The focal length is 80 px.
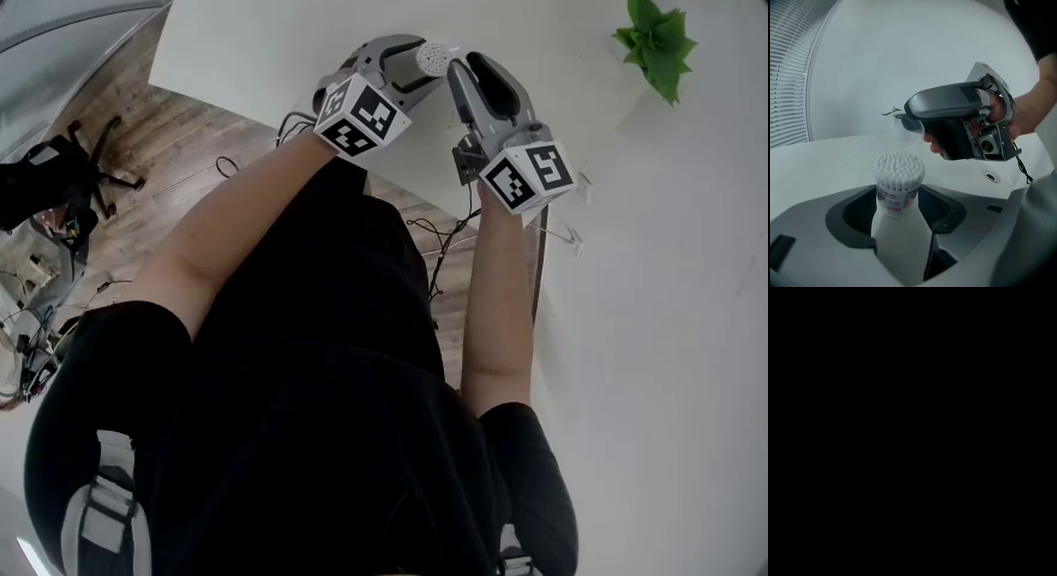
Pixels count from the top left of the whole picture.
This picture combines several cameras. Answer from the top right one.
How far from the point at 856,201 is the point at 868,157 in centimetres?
19.9

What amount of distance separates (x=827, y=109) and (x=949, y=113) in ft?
2.391

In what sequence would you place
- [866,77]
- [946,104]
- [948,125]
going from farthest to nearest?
[866,77]
[948,125]
[946,104]

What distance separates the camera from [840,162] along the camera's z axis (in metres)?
0.171

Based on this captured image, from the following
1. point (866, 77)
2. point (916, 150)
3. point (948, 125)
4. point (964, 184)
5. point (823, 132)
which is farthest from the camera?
point (866, 77)

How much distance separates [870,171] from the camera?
0.178 metres

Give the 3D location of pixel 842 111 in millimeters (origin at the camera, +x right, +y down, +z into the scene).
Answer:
(-605, -281, 552)

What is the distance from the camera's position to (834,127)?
0.486 metres

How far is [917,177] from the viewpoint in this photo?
0.076m

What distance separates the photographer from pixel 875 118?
0.584 m

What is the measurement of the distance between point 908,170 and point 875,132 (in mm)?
629

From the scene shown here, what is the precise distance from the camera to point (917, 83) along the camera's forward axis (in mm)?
505

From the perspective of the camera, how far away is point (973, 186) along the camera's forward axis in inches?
7.60

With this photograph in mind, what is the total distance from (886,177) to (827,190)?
0.144m

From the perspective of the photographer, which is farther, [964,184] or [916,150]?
[916,150]

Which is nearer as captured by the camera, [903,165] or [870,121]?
[903,165]

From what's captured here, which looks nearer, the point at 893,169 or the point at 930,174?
the point at 893,169

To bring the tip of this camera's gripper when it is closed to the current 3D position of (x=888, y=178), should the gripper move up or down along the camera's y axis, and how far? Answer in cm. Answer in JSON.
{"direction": "up", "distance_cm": 2.2}

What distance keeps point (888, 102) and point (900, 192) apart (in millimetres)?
606

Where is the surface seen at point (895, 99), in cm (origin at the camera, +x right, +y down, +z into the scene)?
(-11.6, -30.9, 54.1)

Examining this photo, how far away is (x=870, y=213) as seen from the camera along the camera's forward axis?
6.9cm

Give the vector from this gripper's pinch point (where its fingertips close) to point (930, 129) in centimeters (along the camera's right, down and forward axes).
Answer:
(3.3, -7.1, 0.3)

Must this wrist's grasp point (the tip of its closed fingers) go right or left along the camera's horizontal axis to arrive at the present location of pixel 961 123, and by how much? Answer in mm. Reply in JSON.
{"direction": "right", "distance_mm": 76}

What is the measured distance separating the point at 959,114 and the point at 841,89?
2.642 feet

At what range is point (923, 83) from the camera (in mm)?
505

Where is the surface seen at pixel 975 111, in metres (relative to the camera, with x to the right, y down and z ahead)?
(0.067, -0.033, 0.079)

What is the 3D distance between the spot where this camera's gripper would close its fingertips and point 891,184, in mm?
46
